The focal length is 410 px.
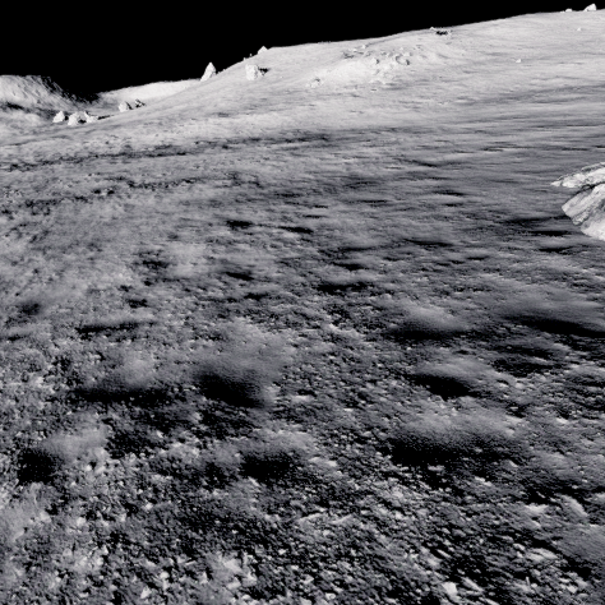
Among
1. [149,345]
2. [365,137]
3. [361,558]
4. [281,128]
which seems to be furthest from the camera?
[281,128]

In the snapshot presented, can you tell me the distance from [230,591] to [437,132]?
26158 millimetres

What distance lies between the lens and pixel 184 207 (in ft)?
48.6

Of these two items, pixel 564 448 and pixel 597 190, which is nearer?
pixel 564 448

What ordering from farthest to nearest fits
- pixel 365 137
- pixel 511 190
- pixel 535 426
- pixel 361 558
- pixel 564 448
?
pixel 365 137 → pixel 511 190 → pixel 535 426 → pixel 564 448 → pixel 361 558

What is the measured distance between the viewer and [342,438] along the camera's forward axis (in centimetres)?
367

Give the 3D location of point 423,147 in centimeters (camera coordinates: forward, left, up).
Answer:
(2016, -588, 752)

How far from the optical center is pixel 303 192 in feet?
48.4

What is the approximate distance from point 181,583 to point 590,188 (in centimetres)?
1131

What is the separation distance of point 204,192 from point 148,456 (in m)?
14.4

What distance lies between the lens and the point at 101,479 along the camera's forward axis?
3.67 metres

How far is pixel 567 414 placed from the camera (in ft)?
11.6

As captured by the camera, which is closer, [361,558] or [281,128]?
[361,558]

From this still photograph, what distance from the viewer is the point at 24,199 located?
66.5ft

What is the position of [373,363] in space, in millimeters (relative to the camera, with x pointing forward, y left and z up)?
(4807, -842, -726)

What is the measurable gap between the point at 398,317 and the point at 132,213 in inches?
482

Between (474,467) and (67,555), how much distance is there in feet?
10.3

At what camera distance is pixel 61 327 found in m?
7.18

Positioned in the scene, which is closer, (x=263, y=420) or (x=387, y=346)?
(x=263, y=420)

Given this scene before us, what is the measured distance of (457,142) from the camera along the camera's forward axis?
20302 millimetres

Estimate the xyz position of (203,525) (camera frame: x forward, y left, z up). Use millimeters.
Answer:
(3031, 748, -1689)

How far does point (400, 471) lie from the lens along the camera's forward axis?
3211 mm

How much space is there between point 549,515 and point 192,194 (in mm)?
16280
